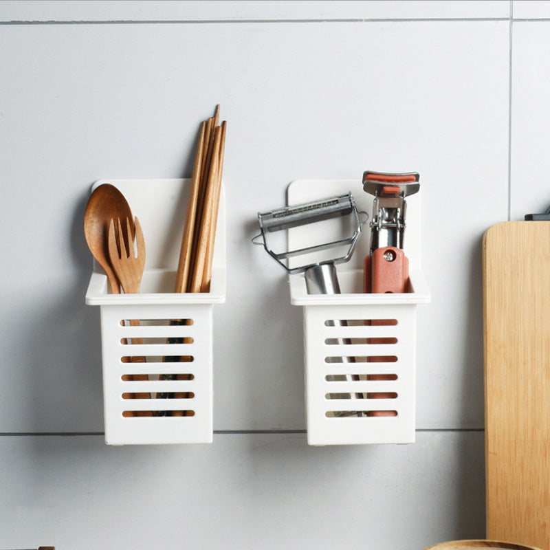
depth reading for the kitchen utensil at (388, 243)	0.675 metres.
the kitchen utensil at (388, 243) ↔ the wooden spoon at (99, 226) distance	0.208 metres.
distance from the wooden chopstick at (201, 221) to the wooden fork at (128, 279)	0.067 metres.
